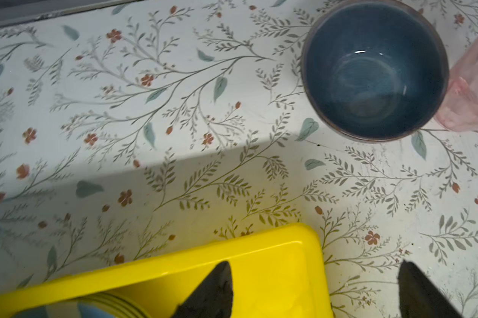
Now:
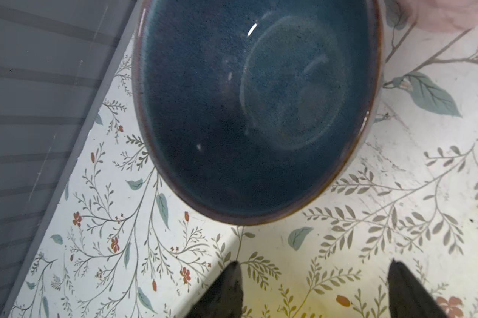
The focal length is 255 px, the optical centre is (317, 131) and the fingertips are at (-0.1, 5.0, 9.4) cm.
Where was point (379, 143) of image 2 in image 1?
[386, 147]
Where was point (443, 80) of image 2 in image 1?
[427, 141]
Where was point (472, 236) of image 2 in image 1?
[400, 211]
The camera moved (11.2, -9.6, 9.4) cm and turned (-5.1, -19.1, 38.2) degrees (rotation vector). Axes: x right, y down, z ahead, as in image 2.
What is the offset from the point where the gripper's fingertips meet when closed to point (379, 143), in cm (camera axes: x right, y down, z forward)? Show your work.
Same point in image 1: (386, 147)
Lens distortion: small
Corrected for the turn = (386, 147) rotated by (5.1, 19.1, -38.2) degrees = (470, 42)
Parallax in y = 42 - 143 = -101 px
Pixels from centre = 42 - 131 = -89 px
Depth = (focal length * move down - pixels from centre * move ahead) / parallax = (255 * (-9.6) - (-89) * 9.4) / (-101) = (-2448 - (-836.6)) / (-101) = -1611.4 / (-101) = 16.0 cm
Right of the camera = (x - centre x) * depth / focal length = (379 - 317) * 16.0 / 255 = 3.9 cm
Down from the camera = (y - centre y) * depth / focal length = (143 - 131) * 16.0 / 255 = 0.8 cm
From the fingertips = (right, down, depth) - fingertips = (3.9, 0.8, 16.0) - (-0.1, 5.0, 9.4) = (4.0, -4.2, 6.6) cm
Between the fingers? no
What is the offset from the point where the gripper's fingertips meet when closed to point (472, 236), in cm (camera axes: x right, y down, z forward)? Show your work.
Same point in image 1: (400, 211)
Lens distortion: small
Corrected for the turn = (400, 211) rotated by (5.1, 19.1, -38.2) degrees = (535, 90)
Parallax in y = 90 - 236 = -146 px
Pixels from centre = 90 - 131 = -41 px
Depth = (focal length * move down - pixels from centre * move ahead) / parallax = (255 * (-9.6) - (-41) * 9.4) / (-146) = (-2448 - (-385.4)) / (-146) = -2062.6 / (-146) = 14.1 cm
Right of the camera: about 8.6 cm
Down from the camera: about 5.5 cm
From the fingertips = (right, down, depth) - fingertips = (8.6, 5.5, 14.1) - (-0.1, 5.0, 9.4) = (8.7, 0.5, 4.7) cm
Between the fingers? no
